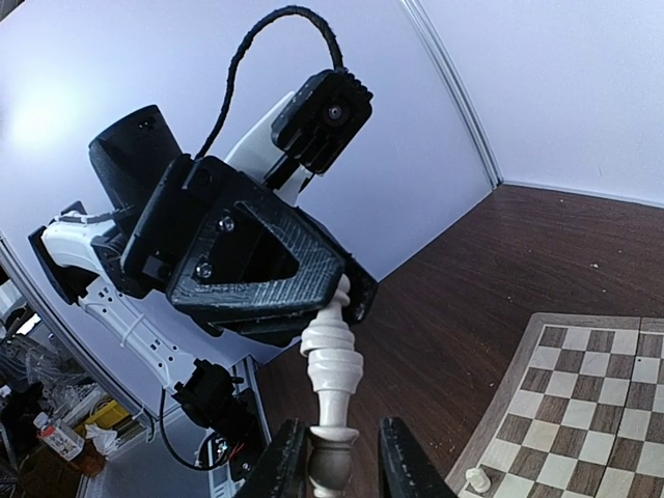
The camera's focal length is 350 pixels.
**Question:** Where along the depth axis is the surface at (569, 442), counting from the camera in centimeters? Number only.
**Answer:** 23.8

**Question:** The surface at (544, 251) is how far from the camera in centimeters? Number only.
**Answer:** 50.7

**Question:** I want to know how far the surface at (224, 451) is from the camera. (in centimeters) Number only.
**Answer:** 48.0

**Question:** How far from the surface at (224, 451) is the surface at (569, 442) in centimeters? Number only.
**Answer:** 48.5

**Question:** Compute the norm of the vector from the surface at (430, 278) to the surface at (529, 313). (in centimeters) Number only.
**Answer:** 22.3

